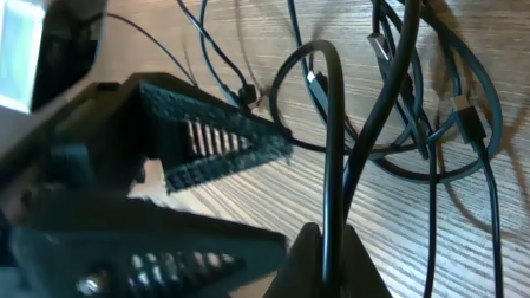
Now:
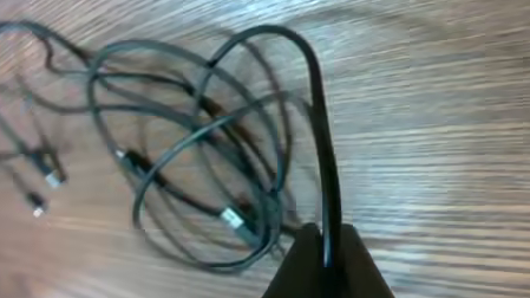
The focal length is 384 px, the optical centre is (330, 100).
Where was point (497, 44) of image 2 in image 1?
out of view
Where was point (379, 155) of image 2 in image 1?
out of view
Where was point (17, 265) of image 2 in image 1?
hidden
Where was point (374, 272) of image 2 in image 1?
on the gripper
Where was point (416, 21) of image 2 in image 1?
out of view
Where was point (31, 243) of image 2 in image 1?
hidden
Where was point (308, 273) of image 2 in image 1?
on the gripper
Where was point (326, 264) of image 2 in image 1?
on the gripper
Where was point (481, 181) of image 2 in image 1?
out of view
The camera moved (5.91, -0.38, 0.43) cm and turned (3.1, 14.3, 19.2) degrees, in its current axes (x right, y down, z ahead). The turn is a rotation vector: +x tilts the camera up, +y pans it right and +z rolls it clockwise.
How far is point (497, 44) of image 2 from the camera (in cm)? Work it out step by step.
Match in image 1: out of view, so can't triangulate
Depth by eye ≈ 12.8 cm
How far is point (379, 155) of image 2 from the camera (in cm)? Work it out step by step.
Match in image 1: out of view, so can't triangulate
Depth by eye ≈ 16.6 cm
